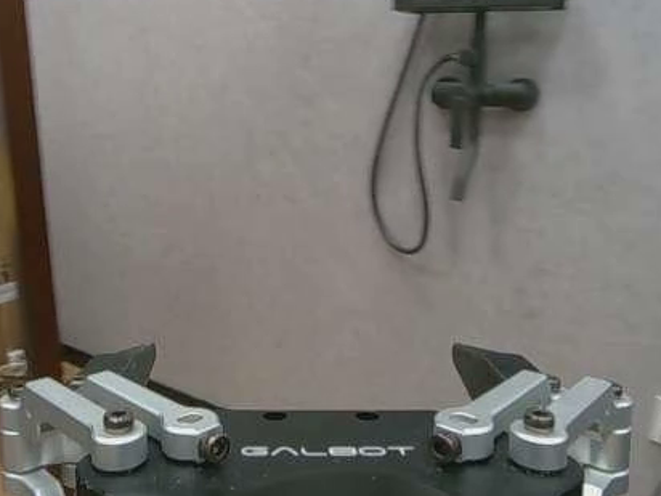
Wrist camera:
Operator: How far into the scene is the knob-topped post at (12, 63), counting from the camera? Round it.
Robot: The depth is 65 cm.
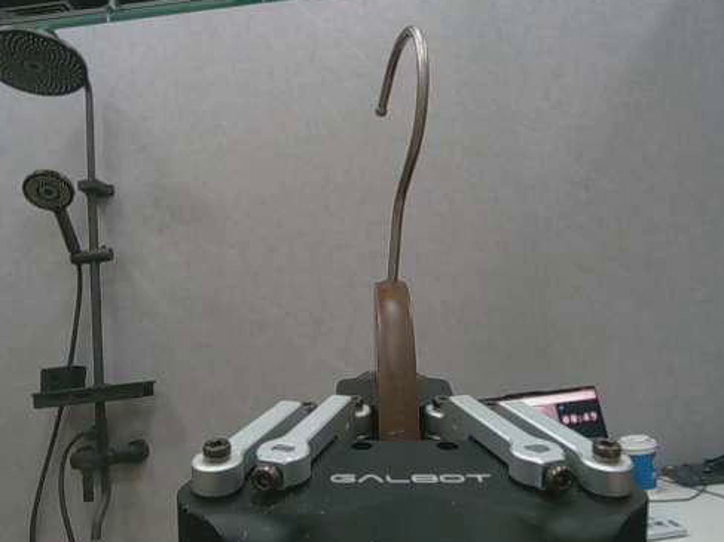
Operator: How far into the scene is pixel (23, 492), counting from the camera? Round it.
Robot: The depth is 151 cm.
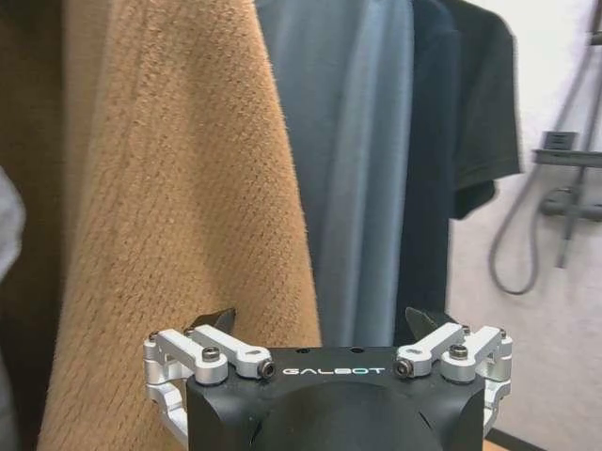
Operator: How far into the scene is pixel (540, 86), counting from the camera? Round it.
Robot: The depth is 123 cm.
